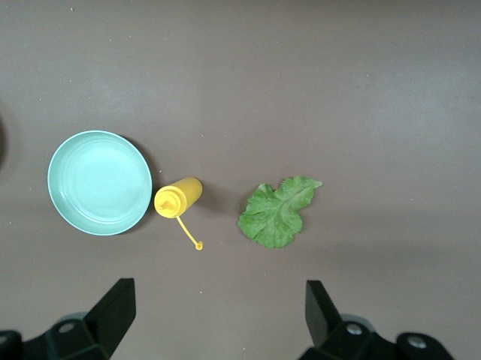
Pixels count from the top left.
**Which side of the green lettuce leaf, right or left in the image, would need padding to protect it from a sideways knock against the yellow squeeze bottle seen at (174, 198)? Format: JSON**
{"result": "left"}

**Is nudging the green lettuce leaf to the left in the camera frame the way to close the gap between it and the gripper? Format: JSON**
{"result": "yes"}

